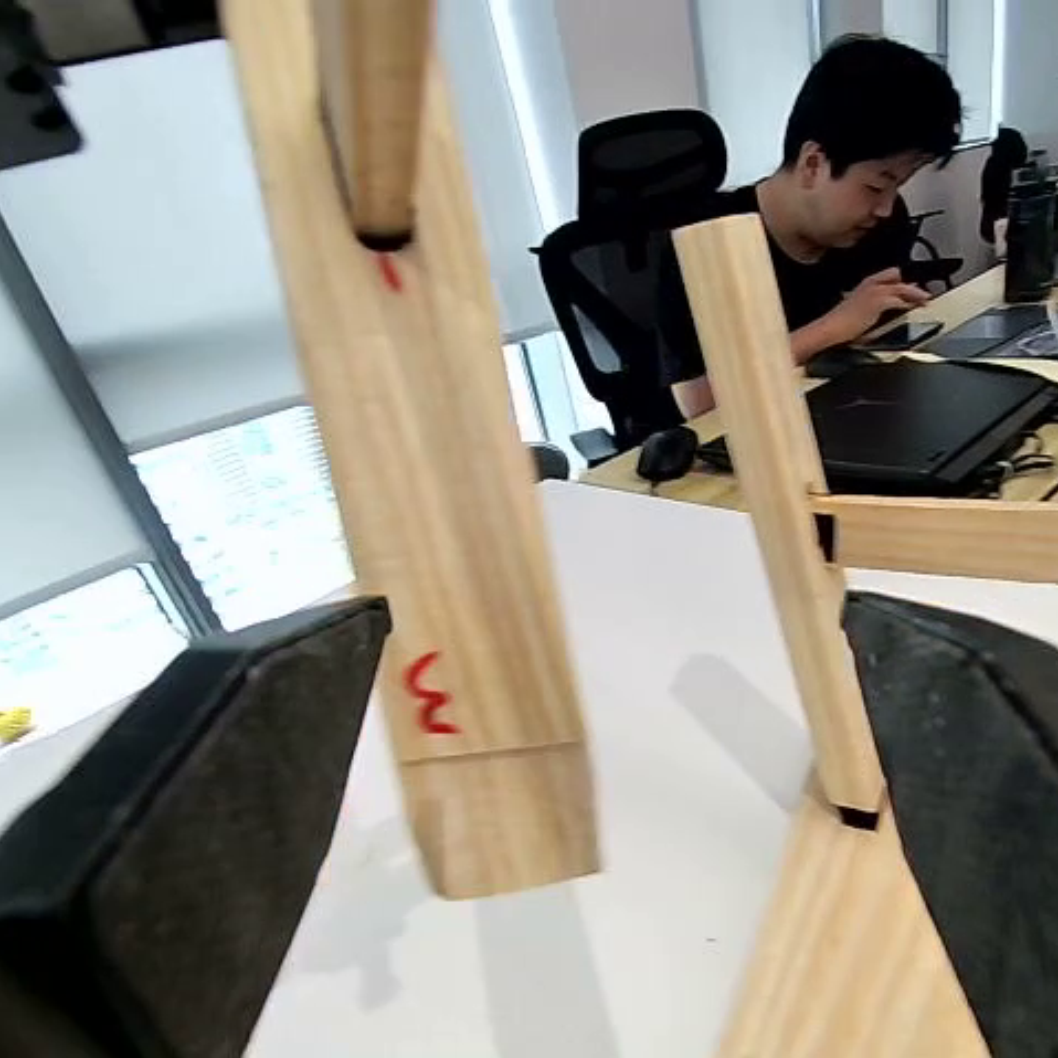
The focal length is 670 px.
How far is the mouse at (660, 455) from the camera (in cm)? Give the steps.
Actual size ≈ 5.8 cm
Edge pixels: (639, 455), (694, 455)
Apparent size = 694 − 639 = 55 px
Distance = focal length × actual size / apparent size = 670 × 5.8 / 55 = 70.7 cm
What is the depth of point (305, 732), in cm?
7.5
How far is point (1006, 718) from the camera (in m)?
0.06
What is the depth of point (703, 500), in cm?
63.6
